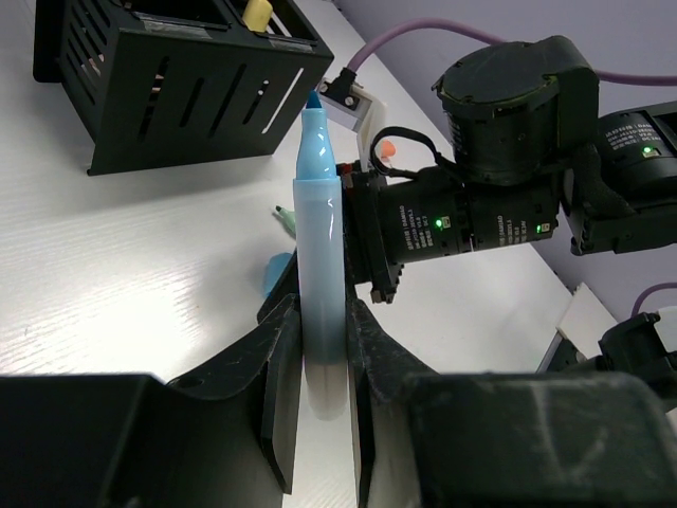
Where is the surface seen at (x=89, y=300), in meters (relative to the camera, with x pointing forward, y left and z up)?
(0.269, 0.165, -0.026)

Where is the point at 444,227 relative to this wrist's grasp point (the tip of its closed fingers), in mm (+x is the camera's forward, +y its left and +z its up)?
(110, -71, 37)

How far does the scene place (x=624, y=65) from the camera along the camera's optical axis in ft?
1.970

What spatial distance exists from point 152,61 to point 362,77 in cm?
47.7

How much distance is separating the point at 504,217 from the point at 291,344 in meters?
0.191

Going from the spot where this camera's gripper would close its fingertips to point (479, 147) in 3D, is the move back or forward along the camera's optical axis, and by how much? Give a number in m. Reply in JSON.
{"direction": "forward", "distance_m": 0.063}

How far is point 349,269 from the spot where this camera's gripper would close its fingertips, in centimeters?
10.5

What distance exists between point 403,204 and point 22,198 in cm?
25.7

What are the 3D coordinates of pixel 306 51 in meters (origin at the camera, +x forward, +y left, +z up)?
(0.337, 0.029, 0.171)

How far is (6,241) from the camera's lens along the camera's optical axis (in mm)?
260

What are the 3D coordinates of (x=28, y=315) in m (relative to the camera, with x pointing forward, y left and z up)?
(0.245, 0.188, -0.033)

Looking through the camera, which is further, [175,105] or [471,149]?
[175,105]

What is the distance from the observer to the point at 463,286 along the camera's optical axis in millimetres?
520

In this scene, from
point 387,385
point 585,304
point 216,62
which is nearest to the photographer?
point 387,385

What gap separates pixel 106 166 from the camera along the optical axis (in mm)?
316

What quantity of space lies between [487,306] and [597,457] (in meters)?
0.525

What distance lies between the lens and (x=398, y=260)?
279 millimetres

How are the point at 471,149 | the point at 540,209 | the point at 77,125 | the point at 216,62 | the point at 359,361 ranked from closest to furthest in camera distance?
the point at 359,361 → the point at 471,149 → the point at 540,209 → the point at 216,62 → the point at 77,125

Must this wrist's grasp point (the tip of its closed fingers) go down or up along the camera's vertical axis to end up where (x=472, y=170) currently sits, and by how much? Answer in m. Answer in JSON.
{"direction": "up", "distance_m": 0.065}

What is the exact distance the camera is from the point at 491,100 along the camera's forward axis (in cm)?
19.1

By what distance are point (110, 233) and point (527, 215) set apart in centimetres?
28.5

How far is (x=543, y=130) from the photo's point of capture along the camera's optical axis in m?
0.205

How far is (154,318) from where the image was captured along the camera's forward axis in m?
0.287

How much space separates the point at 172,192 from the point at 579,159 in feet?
0.985

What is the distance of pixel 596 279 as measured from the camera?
2.359 feet

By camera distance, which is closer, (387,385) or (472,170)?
(387,385)

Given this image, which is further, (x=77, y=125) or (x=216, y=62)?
(x=77, y=125)
